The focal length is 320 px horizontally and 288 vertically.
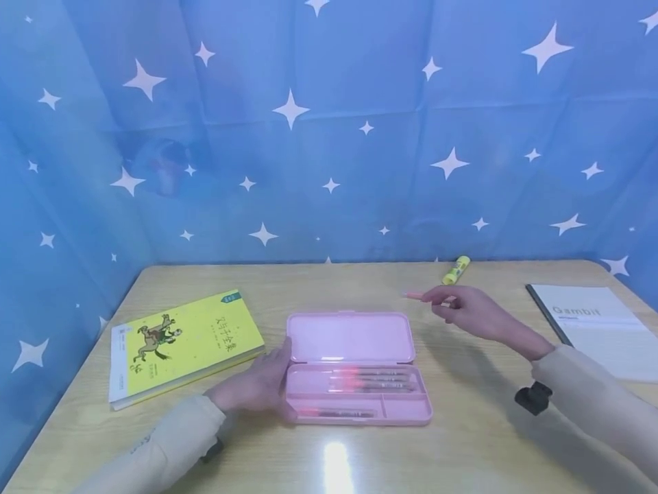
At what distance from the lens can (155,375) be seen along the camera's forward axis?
47.0 cm

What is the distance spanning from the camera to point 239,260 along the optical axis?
0.725 meters

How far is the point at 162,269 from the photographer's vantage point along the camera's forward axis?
0.719 meters

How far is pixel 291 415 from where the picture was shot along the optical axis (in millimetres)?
427

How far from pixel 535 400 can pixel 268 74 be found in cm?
60.0

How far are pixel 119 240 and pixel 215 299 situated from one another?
243 millimetres

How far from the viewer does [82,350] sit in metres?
0.505

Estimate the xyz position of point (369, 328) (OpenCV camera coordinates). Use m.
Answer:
(0.067, 0.152, 0.556)

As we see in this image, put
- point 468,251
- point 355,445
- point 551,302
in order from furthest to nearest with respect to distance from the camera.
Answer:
point 468,251 > point 551,302 > point 355,445

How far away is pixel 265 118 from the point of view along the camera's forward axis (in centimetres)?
52.2

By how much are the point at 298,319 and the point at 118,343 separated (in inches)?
12.45

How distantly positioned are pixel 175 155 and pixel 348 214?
1.148 feet

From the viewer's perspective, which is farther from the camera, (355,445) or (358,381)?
(358,381)

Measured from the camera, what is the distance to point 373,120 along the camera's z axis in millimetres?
549

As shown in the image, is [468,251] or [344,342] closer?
[344,342]

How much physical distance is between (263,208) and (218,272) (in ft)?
0.678

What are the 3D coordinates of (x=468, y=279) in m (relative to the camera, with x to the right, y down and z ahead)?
(0.279, 0.073, 0.695)

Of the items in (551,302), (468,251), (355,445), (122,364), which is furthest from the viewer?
(468,251)

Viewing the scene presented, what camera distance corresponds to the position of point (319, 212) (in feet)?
2.136

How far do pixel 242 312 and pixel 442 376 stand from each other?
13.71 inches

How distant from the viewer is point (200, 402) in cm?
35.2

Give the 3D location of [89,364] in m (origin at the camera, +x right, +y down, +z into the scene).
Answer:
(-0.396, 0.217, 0.492)

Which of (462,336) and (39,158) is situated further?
(462,336)
